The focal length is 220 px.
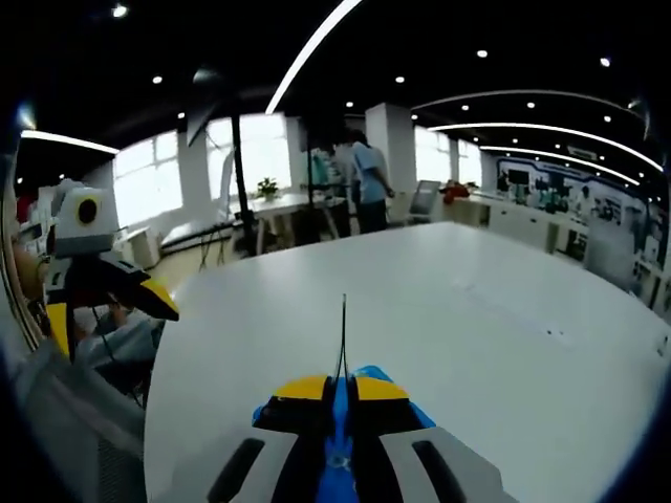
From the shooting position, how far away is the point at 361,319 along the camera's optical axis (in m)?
0.348

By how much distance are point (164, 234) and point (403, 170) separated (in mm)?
4481

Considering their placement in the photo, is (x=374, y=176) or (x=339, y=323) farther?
(x=374, y=176)

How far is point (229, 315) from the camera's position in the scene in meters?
0.364

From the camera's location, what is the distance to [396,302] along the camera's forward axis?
15.24 inches

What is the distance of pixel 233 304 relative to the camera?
0.400 metres

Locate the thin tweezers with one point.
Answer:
[342, 340]

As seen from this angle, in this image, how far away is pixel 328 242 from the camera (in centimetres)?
73.5

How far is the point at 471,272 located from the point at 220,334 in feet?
1.798

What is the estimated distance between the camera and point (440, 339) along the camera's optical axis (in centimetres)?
28.6

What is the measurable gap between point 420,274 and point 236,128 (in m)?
0.812

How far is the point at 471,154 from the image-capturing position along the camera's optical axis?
4728 mm

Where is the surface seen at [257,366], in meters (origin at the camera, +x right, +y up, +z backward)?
(-0.106, -0.129, -0.257)

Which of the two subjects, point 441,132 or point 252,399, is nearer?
point 252,399

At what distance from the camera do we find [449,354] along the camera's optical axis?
10.07 inches

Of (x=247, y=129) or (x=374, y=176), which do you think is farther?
(x=247, y=129)

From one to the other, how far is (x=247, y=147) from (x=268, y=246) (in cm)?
237.5

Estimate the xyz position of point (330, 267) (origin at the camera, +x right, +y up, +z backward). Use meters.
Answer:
(-0.018, 0.000, -0.541)
